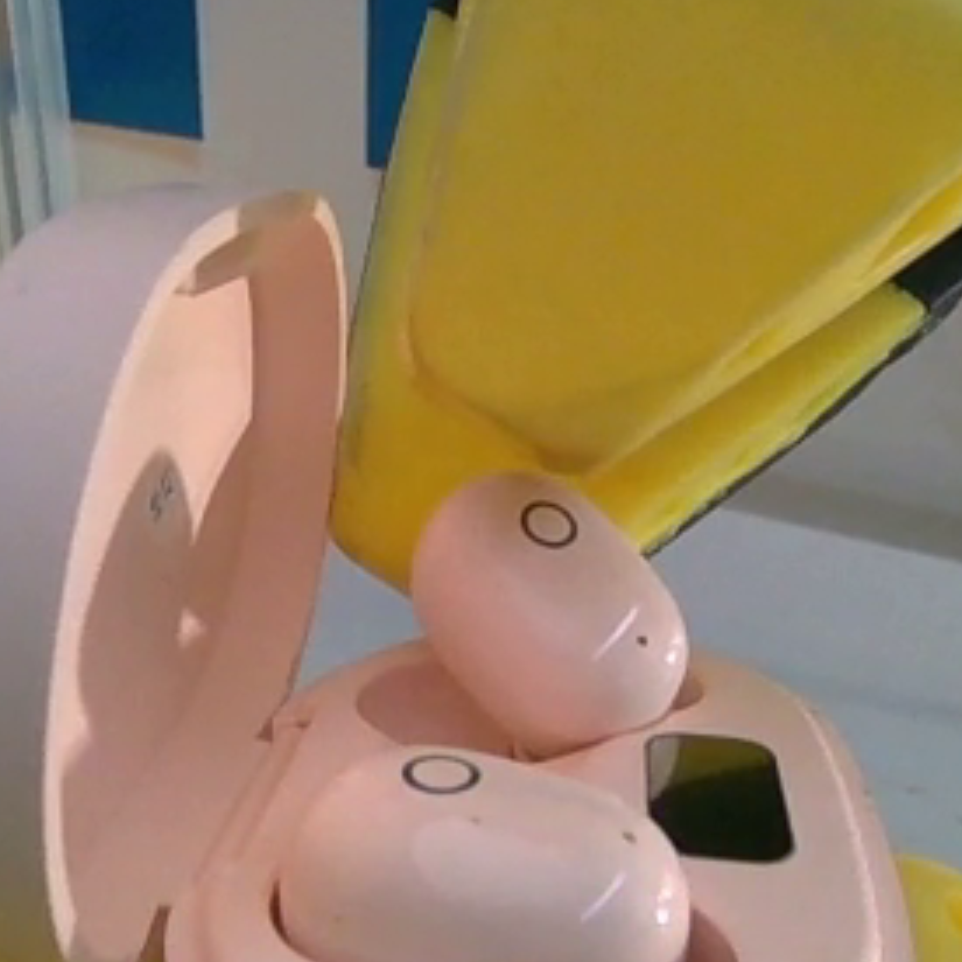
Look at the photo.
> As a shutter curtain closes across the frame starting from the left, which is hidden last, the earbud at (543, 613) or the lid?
the earbud
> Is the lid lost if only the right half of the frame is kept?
yes
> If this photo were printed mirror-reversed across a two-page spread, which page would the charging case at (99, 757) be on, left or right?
right
